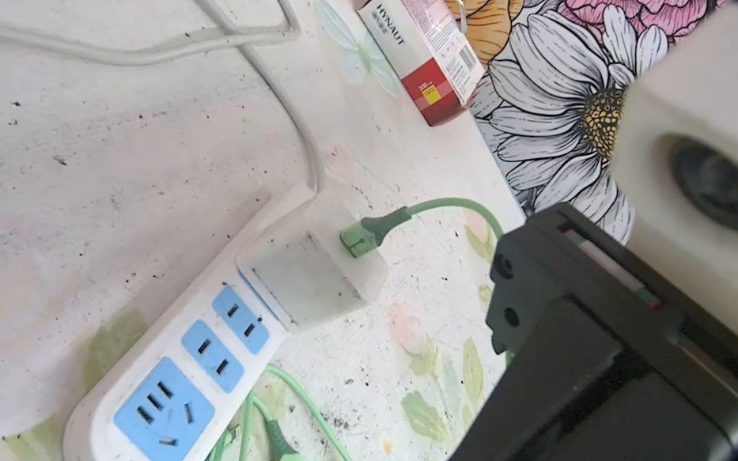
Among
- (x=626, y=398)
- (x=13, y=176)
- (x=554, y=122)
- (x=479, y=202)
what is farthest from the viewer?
(x=554, y=122)

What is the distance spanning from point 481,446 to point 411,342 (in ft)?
0.962

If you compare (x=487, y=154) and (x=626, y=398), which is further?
(x=487, y=154)

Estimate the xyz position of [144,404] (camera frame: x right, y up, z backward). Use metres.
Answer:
(-0.094, -0.068, -0.222)

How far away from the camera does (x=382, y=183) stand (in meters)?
0.461

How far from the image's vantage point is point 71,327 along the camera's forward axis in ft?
0.781

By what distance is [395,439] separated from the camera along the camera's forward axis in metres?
0.364

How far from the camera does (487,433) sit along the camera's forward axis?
123 mm

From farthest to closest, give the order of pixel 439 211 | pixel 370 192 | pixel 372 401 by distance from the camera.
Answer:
pixel 439 211
pixel 370 192
pixel 372 401

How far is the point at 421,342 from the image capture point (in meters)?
0.424

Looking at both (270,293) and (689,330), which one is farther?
(270,293)

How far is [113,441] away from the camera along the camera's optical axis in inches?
8.18

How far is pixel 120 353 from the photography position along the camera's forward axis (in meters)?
0.249

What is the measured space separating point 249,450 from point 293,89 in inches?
9.85

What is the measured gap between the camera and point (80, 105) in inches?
10.97

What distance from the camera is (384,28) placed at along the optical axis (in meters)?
0.527

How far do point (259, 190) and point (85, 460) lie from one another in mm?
186

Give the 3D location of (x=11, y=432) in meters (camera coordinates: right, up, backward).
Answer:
(-0.140, -0.075, -0.209)

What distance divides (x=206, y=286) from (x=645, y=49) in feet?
1.924

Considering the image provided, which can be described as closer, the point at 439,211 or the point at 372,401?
the point at 372,401

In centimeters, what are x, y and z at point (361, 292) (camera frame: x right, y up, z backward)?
(-0.4, -2.8, -25.7)

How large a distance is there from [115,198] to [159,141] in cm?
4.8

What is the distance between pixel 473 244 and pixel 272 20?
0.277 m
